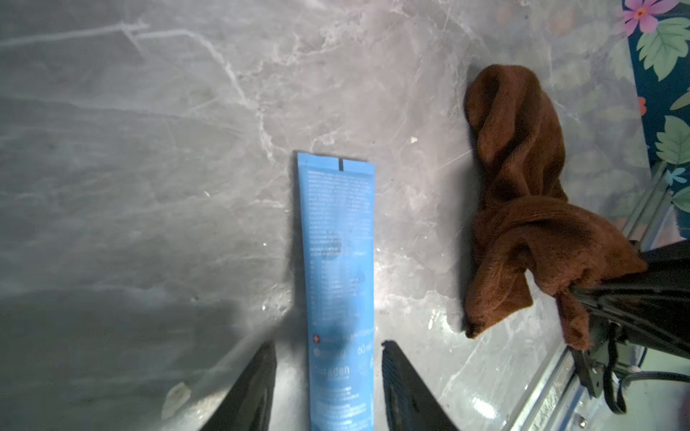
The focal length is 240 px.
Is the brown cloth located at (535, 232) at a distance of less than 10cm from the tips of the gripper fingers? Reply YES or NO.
NO

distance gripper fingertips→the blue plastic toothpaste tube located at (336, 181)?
About 7cm

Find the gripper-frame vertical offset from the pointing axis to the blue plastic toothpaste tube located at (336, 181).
Up: 5cm

